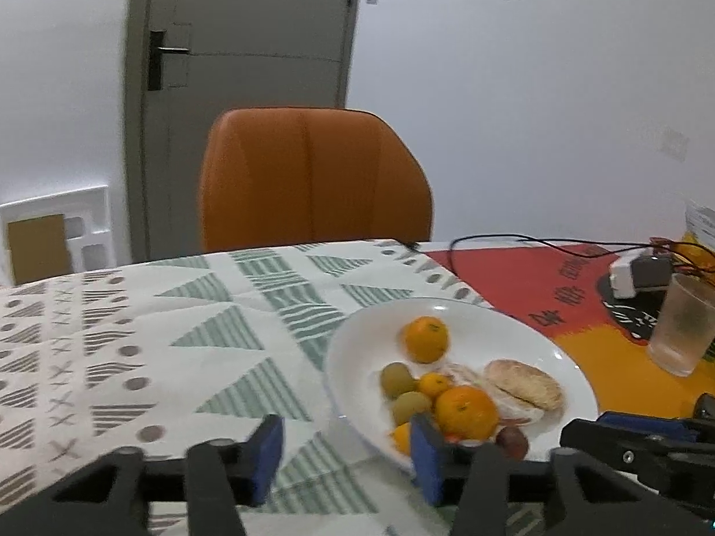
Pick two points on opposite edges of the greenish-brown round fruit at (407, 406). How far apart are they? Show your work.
True size ≈ 2.6 cm
Edge pixels: (392, 414), (427, 397)
Size in pixels = √((427 − 392)² + (414 − 397)²) = 39 px
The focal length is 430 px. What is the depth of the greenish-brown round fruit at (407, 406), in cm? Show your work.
Depth = focal length × true size / size in pixels = 430 × 2.6 / 39 = 28.7 cm
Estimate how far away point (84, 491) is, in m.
0.074
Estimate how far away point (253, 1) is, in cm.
126.4
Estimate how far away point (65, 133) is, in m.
1.211
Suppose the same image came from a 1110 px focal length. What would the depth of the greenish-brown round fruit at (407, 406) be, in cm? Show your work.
Depth = focal length × true size / size in pixels = 1110 × 2.6 / 39 = 74.0 cm
